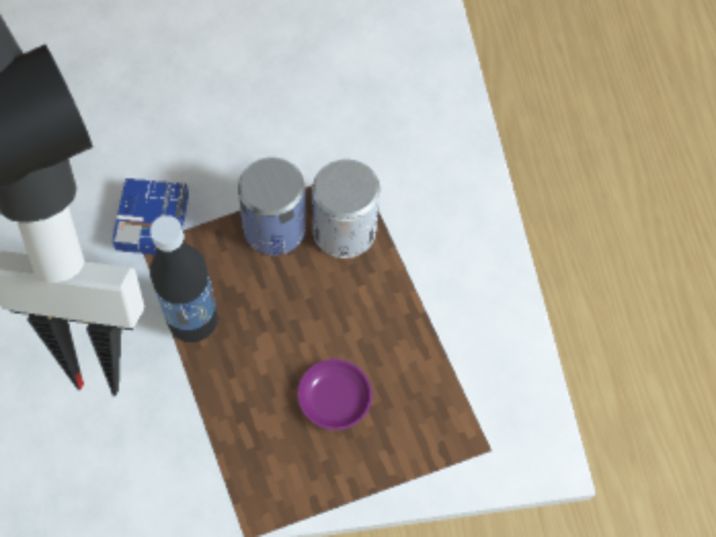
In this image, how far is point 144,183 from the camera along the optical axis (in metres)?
1.251

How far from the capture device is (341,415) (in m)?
1.166

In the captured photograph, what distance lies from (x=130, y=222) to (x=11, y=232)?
0.156 m

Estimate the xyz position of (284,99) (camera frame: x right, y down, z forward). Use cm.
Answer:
(-9.6, -21.4, 133.9)

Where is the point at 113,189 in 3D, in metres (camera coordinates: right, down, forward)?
(-0.302, -0.098, 1.279)

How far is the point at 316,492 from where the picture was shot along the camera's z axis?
1.133m

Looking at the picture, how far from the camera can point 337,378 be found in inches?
46.60

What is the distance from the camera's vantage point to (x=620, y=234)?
2315mm

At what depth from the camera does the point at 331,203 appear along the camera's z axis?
1.155 meters

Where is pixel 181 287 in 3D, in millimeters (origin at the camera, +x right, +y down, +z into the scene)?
(-181, 20, 1066)

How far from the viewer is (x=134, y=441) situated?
114.8cm

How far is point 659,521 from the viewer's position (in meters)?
2.067

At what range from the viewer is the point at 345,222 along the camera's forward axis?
1.161 m
